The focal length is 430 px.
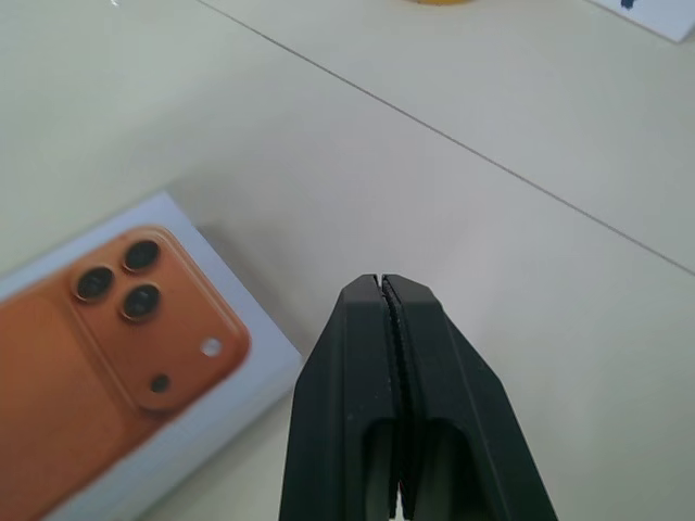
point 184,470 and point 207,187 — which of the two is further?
point 207,187

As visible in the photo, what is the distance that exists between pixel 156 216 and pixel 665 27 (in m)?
0.394

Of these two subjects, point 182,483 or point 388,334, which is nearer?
point 388,334

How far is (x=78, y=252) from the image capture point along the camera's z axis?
0.171 meters

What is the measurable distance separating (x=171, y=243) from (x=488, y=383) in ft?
0.467

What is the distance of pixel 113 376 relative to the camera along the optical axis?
0.472 ft

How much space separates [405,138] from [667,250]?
15.6 centimetres

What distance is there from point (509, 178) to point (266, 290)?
153mm

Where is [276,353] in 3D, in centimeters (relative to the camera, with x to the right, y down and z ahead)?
(-2.3, 3.3, 15.3)

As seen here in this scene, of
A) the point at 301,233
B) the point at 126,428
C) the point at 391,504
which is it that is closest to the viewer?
the point at 391,504

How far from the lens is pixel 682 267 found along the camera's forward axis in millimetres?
223

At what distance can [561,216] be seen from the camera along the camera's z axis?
234mm

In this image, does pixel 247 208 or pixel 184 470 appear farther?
pixel 247 208

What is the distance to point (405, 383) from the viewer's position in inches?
2.53

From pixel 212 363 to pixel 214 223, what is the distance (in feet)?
0.311

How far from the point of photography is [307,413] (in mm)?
62

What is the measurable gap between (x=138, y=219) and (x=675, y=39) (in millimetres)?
405

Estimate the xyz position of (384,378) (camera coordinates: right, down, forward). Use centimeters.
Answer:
(0.6, 1.7, 6.3)

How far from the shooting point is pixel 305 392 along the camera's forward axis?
0.212ft

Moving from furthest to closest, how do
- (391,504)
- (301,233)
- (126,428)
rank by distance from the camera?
(301,233), (126,428), (391,504)

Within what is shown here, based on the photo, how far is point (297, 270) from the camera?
0.680ft

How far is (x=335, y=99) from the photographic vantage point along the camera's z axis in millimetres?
278

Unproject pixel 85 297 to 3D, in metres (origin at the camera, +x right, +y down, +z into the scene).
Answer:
(-0.096, 0.014, 0.158)
